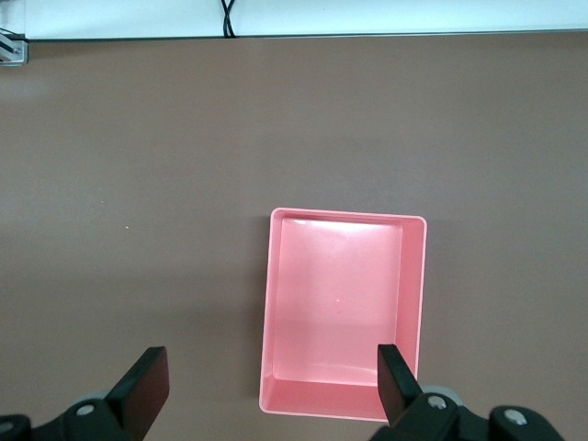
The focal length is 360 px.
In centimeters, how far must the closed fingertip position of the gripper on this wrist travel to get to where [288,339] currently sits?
50.8

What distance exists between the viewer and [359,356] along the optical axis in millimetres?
643

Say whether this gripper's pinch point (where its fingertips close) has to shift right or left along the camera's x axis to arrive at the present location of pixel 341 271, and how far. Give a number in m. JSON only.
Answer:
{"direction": "right", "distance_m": 0.092}

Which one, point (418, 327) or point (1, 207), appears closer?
point (418, 327)

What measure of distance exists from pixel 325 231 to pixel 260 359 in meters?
0.26

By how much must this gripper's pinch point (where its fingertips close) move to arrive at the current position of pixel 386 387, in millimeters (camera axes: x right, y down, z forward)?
(45, 4, -28)

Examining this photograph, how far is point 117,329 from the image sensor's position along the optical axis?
2.151 feet

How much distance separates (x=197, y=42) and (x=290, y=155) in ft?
0.90

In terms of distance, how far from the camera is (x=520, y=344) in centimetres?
63.0

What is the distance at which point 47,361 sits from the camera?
25.98 inches

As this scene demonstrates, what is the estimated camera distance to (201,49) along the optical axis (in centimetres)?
65.3

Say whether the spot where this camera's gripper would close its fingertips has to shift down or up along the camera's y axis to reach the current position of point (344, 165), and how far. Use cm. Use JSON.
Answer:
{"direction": "up", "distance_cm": 16.1}

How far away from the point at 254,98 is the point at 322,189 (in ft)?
0.68

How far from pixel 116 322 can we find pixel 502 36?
878 millimetres

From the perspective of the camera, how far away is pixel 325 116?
645 millimetres

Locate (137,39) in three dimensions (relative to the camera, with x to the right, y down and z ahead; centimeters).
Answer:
(-29.7, -34.0, 65.8)

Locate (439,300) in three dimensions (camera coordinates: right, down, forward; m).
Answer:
(0.257, 0.142, 0.636)

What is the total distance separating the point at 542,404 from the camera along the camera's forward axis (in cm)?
62.9

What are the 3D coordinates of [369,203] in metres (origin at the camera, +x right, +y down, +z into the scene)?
(0.132, -0.033, 0.641)

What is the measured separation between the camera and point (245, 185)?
649 mm

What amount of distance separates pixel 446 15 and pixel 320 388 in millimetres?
706

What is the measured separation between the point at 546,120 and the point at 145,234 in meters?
0.76

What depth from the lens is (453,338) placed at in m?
0.63

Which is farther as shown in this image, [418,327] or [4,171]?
[4,171]
